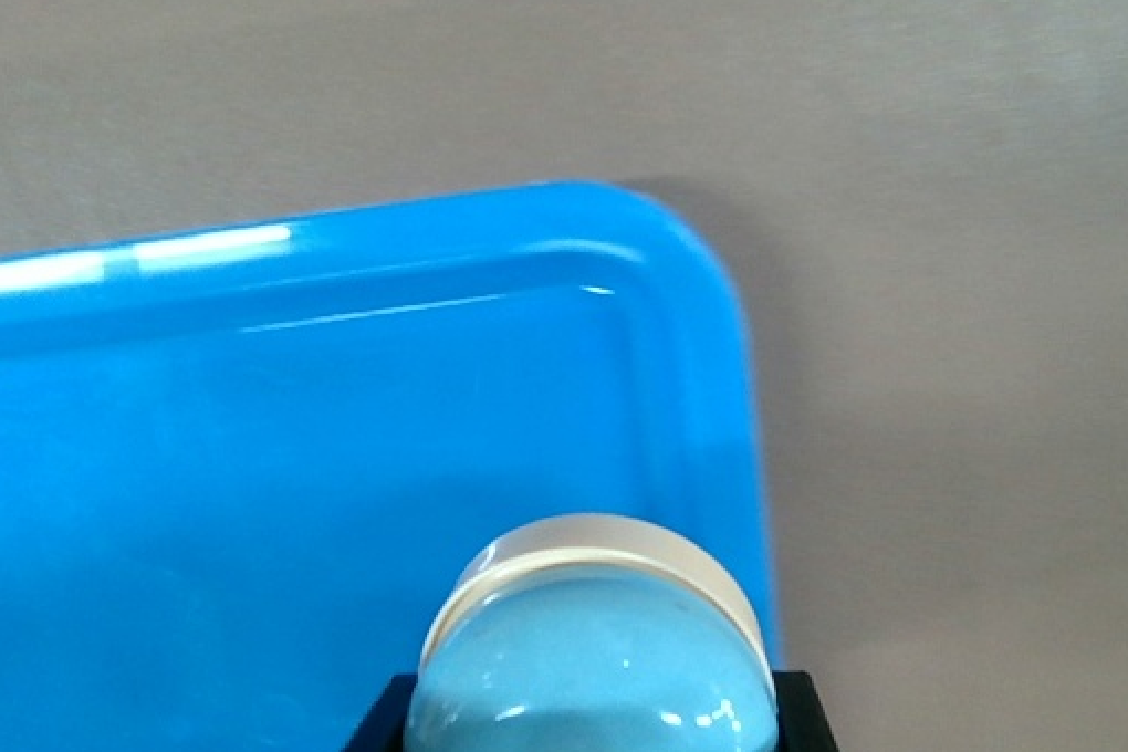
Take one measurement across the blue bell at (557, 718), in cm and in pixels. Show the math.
Actual span: about 5.5 cm
Opposite edges: (408, 718), (777, 718)
Span in pixels = 777 - 408 = 369 px
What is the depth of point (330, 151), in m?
0.204
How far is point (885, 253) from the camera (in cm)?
20.7
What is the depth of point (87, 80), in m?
0.202
